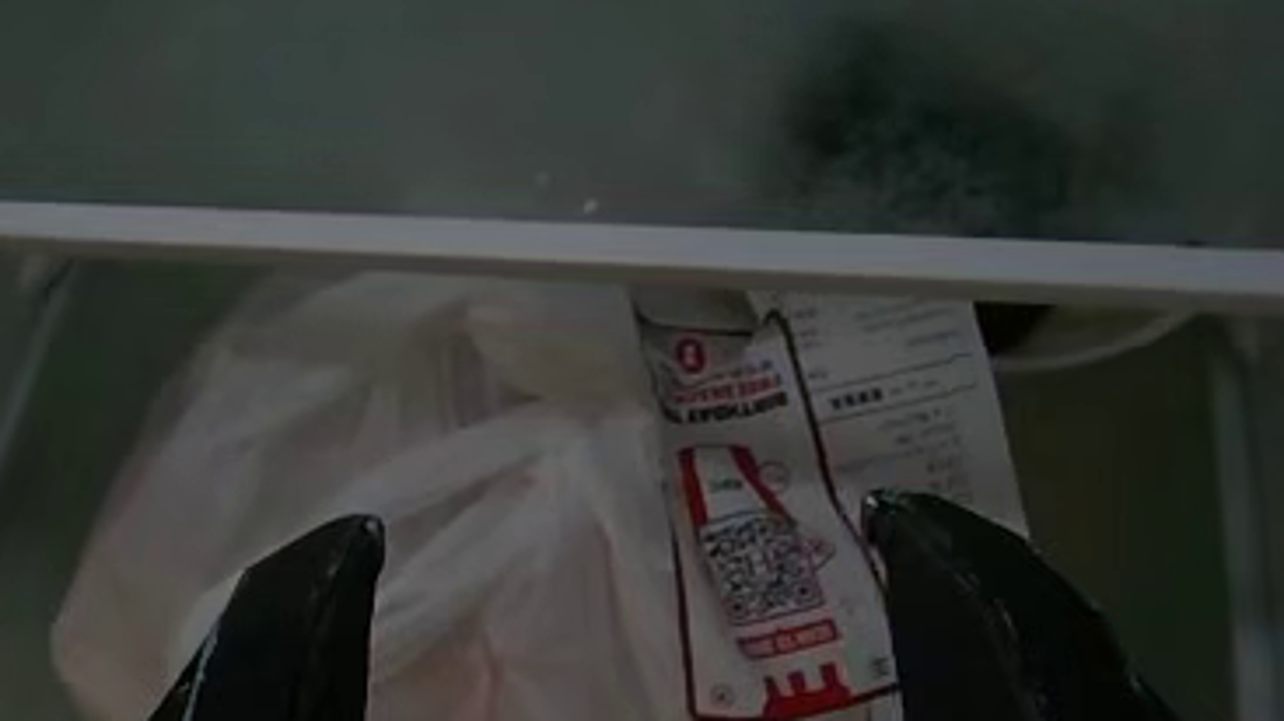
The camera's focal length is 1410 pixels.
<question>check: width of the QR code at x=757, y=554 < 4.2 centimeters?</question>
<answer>yep</answer>
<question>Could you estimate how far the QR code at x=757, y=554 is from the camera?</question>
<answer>I'd estimate 34.4 centimeters.</answer>
